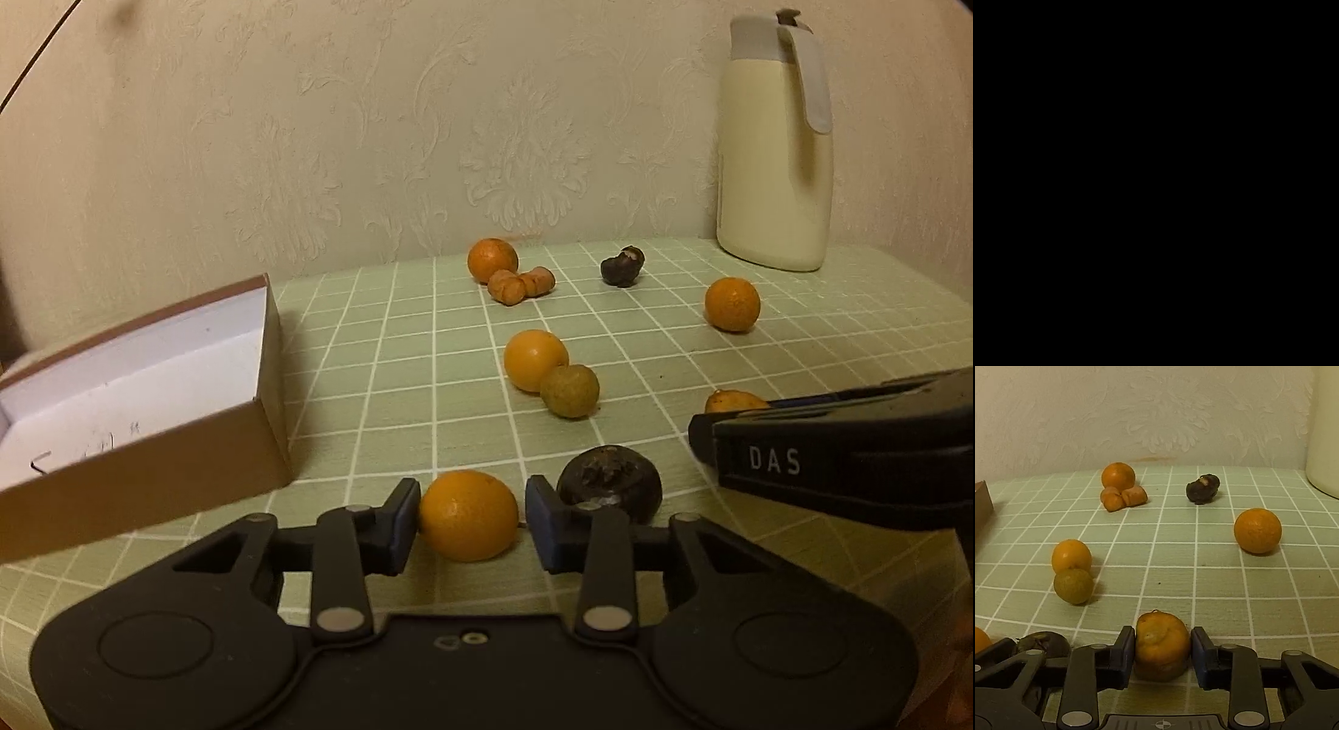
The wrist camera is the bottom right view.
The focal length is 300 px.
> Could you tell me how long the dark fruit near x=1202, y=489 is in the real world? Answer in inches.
I make the dark fruit near x=1202, y=489 about 1.6 inches.
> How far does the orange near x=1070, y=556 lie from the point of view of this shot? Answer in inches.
Close to 8.4 inches.
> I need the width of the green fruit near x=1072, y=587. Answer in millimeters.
29 millimeters or so.
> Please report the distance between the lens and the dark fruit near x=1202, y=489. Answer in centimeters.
Close to 30.7 centimeters.
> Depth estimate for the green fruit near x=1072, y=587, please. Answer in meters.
Estimated at 0.193 meters.
